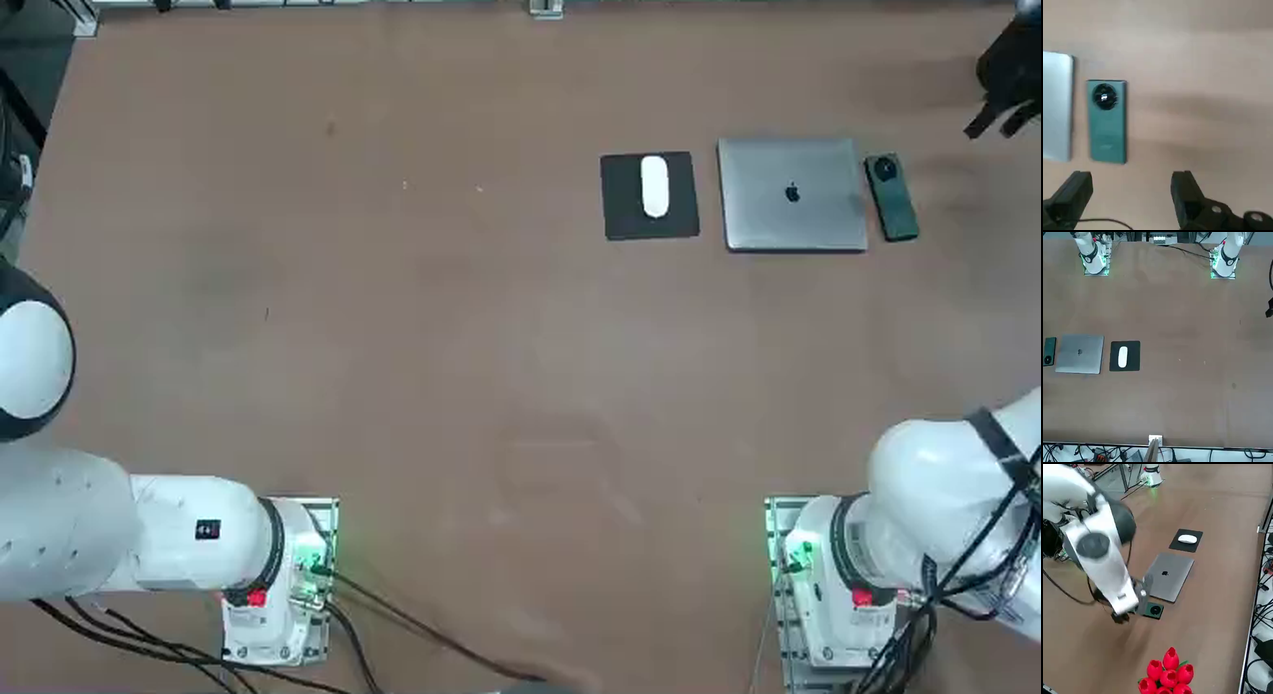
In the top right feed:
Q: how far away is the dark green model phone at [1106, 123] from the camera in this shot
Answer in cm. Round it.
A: It's roughly 33 cm from the lens.
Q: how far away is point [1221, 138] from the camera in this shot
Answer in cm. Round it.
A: It's roughly 32 cm from the lens.
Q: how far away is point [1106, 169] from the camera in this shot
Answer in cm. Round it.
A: It's roughly 36 cm from the lens.
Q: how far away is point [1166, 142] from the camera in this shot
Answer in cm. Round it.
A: It's roughly 33 cm from the lens.
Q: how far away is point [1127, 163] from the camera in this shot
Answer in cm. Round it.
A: It's roughly 35 cm from the lens.
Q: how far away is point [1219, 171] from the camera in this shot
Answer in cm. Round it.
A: It's roughly 33 cm from the lens.
